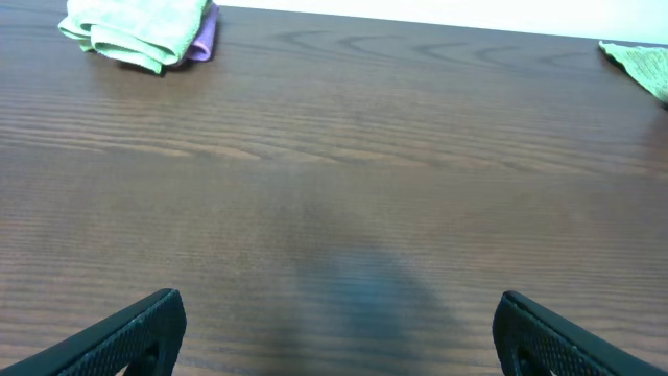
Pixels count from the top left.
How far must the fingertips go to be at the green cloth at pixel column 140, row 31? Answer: 15.3 in
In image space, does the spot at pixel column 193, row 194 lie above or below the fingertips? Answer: above
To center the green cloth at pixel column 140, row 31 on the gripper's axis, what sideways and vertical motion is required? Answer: left 8.2 in, then up 2.6 in
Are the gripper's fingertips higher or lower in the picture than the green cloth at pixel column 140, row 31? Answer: lower
